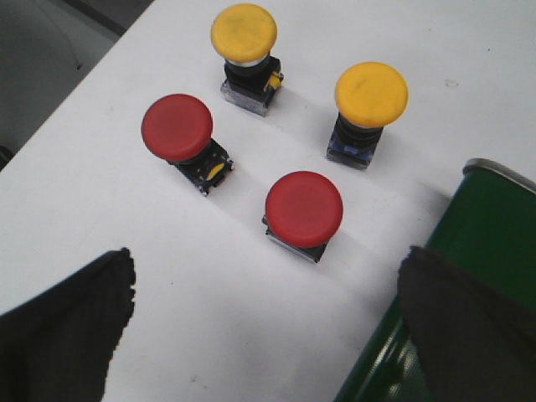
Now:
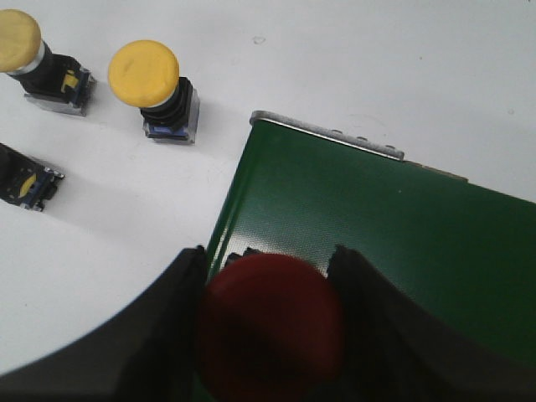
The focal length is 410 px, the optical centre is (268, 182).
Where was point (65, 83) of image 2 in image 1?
[269, 83]
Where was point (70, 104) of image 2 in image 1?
[262, 103]
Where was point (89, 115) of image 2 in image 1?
[268, 116]
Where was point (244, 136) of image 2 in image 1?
[418, 175]
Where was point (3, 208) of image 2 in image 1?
[170, 184]
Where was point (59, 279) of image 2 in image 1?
[208, 266]
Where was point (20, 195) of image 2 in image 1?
[208, 178]
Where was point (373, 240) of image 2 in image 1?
out of view
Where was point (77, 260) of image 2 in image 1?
[229, 252]
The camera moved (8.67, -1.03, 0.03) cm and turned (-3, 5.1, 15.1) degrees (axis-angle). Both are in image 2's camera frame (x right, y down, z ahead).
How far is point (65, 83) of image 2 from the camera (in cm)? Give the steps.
In image 1: (269, 83)
Lens distortion: small
With the camera's turn undone = (269, 83) rotated by (3, -5.1, -15.1) degrees = (203, 68)
Disparity in x = 203 - 65 = 138 px
Pixels from centre = 203 - 268 = -65 px
Depth = (focal length * move right - pixels from centre * move ahead) / disparity = (410 * 8.67 - (-65) * 0.03) / 138 = (3554.7 - (-1.95)) / 138 = 3556.65 / 138 = 25.8 cm
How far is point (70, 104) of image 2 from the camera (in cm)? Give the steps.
In image 1: (262, 103)
Lens distortion: small
With the camera's turn undone = (262, 103) rotated by (3, -5.1, -15.1) degrees = (202, 89)
Disparity in x = 202 - 70 = 132 px
Pixels from centre = 202 - 268 = -66 px
Depth = (focal length * move right - pixels from centre * move ahead) / disparity = (410 * 8.67 - (-66) * 0.03) / 132 = (3554.7 - (-1.98)) / 132 = 3556.68 / 132 = 26.9 cm
